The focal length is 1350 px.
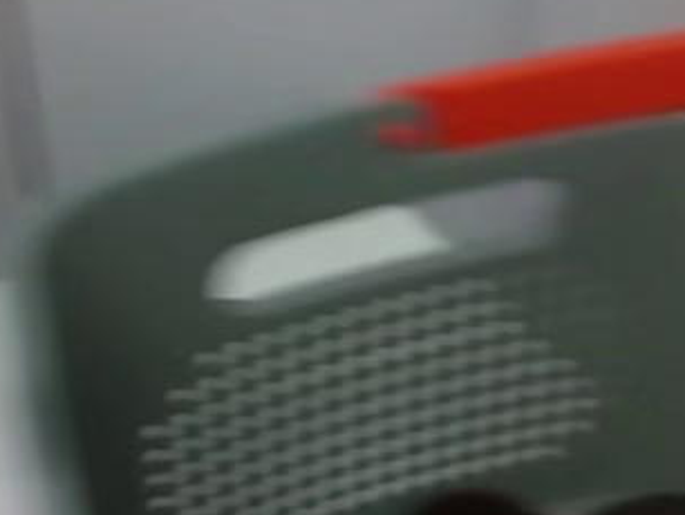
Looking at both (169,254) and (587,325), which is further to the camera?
(587,325)

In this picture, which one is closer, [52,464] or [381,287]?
[52,464]

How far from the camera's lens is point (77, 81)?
74.0 centimetres

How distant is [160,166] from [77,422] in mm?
87

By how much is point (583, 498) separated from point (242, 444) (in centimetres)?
14.6

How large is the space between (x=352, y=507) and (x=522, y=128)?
0.504 ft

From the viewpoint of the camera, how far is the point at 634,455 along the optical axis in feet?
1.711

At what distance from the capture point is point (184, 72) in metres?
0.754

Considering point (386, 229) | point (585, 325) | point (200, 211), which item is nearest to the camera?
point (200, 211)

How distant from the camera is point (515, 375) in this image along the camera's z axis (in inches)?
19.38

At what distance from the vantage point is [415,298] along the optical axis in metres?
0.459

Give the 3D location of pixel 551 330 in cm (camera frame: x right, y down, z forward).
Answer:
(7.4, 2.6, 48.5)

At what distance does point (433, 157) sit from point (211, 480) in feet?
0.437

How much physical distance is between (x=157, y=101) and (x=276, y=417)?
34.1cm

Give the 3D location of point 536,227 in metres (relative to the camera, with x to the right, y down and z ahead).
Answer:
(0.064, -0.010, 0.459)

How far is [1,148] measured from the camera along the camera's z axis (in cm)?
74.8

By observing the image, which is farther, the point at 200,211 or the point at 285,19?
the point at 285,19

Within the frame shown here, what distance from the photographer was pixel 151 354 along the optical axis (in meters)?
0.422

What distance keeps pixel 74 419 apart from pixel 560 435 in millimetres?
194

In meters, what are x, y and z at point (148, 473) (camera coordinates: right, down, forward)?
(-0.064, 0.072, 0.445)

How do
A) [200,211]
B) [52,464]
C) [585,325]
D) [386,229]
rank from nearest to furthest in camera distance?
[52,464], [200,211], [585,325], [386,229]

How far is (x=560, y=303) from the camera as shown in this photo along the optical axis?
0.479 metres

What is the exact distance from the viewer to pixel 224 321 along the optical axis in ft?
1.410
